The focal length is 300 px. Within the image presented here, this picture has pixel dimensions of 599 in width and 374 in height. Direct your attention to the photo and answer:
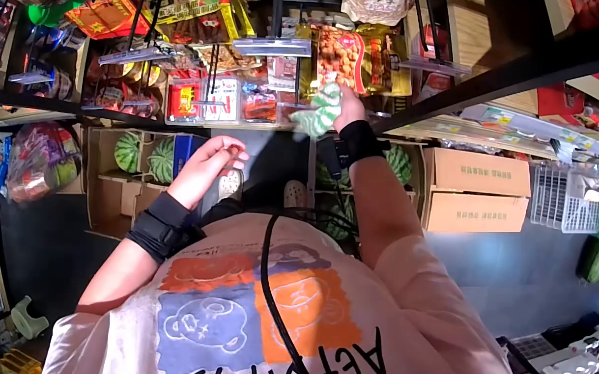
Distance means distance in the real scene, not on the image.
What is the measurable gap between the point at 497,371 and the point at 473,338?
3.6 centimetres

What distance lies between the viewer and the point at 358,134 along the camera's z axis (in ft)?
1.667

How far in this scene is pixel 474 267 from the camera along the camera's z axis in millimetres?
1518

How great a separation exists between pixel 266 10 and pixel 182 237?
846 mm

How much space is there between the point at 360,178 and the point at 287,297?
0.282 metres

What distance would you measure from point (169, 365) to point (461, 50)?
0.565 m

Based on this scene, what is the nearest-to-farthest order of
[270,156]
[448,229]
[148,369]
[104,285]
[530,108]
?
[148,369] < [104,285] < [530,108] < [448,229] < [270,156]

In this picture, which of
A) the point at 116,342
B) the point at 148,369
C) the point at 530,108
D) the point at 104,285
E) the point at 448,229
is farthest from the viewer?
the point at 448,229

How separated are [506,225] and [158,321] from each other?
1.439 m

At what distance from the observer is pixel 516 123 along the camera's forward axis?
23.35 inches

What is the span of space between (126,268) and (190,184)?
144mm

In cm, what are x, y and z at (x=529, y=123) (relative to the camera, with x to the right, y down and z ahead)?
(58.9, -16.8, 59.2)

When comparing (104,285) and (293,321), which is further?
(104,285)

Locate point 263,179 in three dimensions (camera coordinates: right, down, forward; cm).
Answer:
(-16.6, -3.5, 140.8)

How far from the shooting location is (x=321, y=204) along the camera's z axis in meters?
1.400

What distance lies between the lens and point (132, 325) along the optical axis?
0.201m

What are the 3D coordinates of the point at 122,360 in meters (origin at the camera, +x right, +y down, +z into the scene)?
(-0.131, 0.132, 0.172)

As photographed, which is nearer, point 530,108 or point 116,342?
point 116,342

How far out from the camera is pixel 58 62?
1.961 ft

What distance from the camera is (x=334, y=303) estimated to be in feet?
0.747

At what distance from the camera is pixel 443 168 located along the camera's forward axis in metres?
1.083

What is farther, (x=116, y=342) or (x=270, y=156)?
(x=270, y=156)

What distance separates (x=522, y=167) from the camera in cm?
112.7
